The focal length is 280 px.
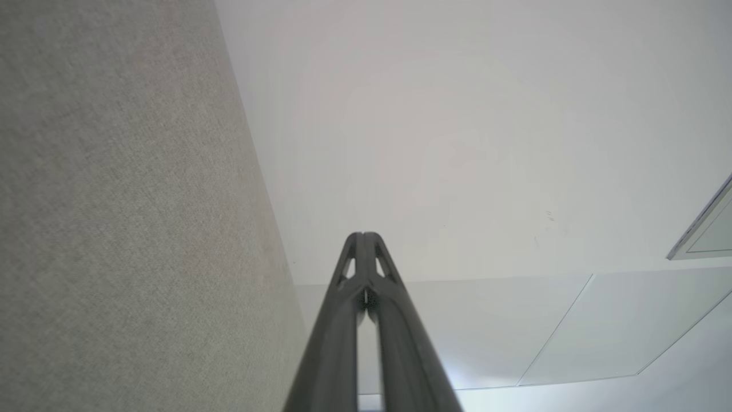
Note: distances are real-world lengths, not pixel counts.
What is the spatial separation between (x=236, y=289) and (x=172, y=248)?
117 mm

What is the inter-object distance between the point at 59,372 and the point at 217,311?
0.14m

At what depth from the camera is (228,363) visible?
0.28 metres

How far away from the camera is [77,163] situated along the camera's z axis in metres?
0.14

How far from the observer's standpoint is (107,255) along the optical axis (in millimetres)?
153

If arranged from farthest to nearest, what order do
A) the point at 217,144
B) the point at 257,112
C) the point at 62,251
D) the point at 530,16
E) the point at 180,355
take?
the point at 257,112
the point at 530,16
the point at 217,144
the point at 180,355
the point at 62,251

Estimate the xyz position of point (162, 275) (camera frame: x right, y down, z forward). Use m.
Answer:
(-0.142, 0.055, 0.194)

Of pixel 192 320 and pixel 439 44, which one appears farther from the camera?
pixel 439 44

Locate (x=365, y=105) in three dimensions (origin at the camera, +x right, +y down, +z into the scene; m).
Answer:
(0.001, -0.170, 0.523)

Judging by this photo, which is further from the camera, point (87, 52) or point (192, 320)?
point (192, 320)

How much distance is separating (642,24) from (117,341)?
75.5 cm

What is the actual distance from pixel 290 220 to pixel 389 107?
14.23 inches

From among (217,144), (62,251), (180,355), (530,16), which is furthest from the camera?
(530,16)

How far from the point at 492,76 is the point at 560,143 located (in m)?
0.21

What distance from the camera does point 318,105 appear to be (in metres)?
0.53

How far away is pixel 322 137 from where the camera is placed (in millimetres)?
563

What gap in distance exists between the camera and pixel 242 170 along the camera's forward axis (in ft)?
1.13

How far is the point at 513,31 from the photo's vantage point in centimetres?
44.9

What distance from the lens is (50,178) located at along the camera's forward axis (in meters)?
0.12

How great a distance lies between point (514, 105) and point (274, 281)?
0.52 m

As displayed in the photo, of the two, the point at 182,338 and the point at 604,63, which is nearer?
the point at 182,338

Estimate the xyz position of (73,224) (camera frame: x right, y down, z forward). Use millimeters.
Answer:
(-146, 14, 135)

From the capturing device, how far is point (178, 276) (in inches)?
8.33
